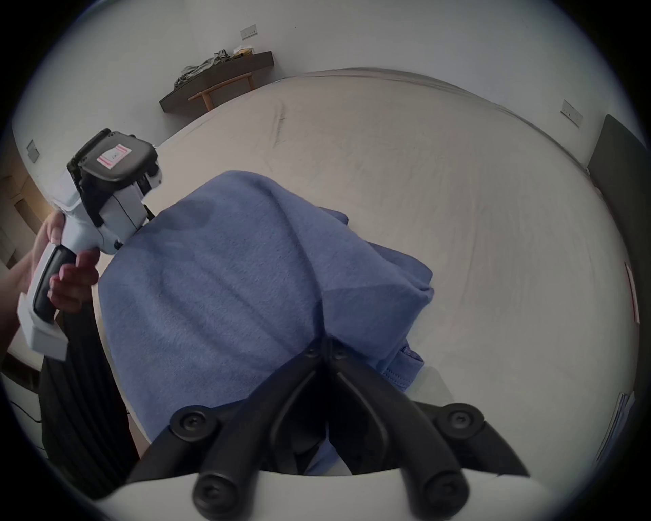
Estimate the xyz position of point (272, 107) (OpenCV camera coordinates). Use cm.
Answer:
(-14.0, -40.6, 39.2)

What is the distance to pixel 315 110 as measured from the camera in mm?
328

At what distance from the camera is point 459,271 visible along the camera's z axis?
124 mm

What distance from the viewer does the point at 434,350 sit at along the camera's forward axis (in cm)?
10.2

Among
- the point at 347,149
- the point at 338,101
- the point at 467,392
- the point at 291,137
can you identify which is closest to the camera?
the point at 467,392

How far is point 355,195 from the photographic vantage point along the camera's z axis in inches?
6.80

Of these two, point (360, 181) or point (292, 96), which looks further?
point (292, 96)

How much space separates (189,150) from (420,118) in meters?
0.508

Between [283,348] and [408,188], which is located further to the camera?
[408,188]

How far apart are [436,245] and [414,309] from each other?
0.066 metres

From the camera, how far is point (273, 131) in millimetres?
283

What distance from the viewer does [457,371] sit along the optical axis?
91 mm

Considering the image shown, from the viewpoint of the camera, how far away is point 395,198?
0.546 feet

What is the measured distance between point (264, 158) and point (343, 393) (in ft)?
0.882

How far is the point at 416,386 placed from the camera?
9.3 centimetres

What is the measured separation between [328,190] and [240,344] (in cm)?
15.3

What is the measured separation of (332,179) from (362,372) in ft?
0.573

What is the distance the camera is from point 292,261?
13.1 cm

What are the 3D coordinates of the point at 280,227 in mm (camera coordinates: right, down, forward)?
(-33, -25, 141)

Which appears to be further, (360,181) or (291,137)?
(291,137)

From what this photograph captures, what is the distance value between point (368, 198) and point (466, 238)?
0.313 ft

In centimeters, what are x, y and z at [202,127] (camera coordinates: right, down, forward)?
(-38.3, -41.8, 43.0)

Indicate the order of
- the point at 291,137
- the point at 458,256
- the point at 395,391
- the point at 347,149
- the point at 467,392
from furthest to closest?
the point at 291,137 > the point at 347,149 > the point at 458,256 > the point at 467,392 > the point at 395,391
